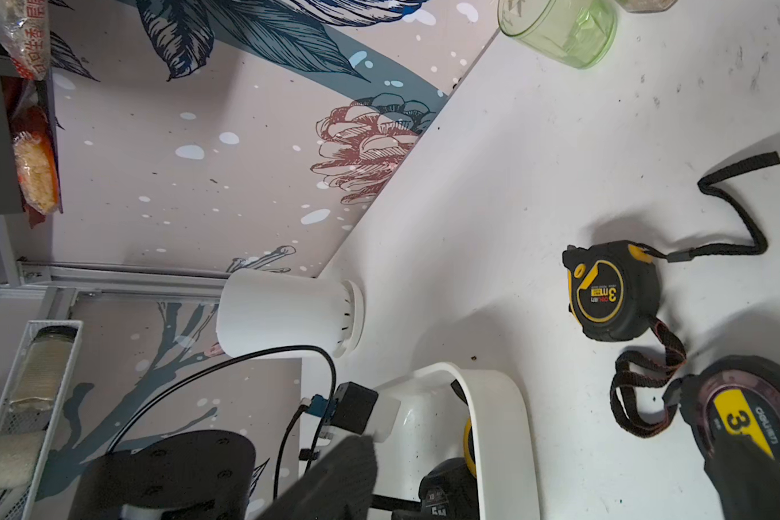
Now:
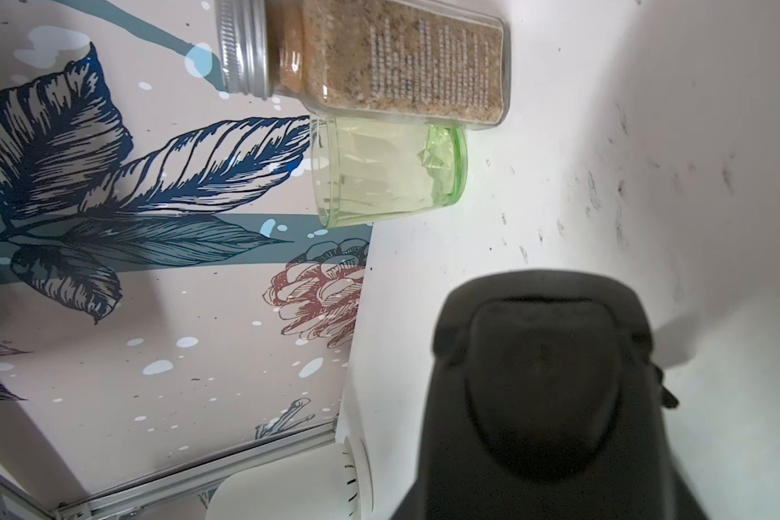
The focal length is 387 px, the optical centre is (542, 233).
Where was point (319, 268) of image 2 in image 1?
[377, 117]
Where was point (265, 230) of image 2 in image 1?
[354, 59]
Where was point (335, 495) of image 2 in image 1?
[332, 319]
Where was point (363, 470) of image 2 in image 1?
[358, 311]
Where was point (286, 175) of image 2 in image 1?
[399, 16]
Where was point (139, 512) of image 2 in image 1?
[98, 295]
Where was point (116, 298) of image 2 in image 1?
[199, 64]
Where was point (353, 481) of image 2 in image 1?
[348, 315]
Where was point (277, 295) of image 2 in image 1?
[329, 128]
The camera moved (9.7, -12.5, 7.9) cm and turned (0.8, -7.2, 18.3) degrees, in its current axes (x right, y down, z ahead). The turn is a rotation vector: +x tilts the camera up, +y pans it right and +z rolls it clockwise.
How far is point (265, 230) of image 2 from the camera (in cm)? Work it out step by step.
Same point in image 1: (354, 59)
Lens distortion: small, but non-square pixels can throw off triangulation
Depth ≈ 46.6 cm
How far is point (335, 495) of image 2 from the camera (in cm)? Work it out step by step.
Same point in image 1: (332, 319)
Lens distortion: small, but non-square pixels can throw off triangulation
Depth ≈ 52.9 cm
